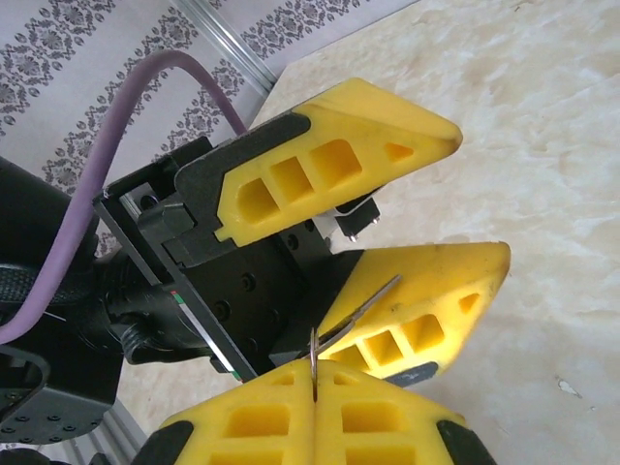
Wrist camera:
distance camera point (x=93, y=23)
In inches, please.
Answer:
That's 26.0in.
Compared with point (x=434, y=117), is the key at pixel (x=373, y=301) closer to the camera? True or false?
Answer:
false
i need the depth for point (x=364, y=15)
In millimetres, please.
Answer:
That's 645mm.
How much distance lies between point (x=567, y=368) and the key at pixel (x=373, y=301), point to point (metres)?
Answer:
0.171m or so.
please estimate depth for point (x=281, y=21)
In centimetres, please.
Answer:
That's 73.2cm.
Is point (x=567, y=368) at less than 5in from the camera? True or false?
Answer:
false
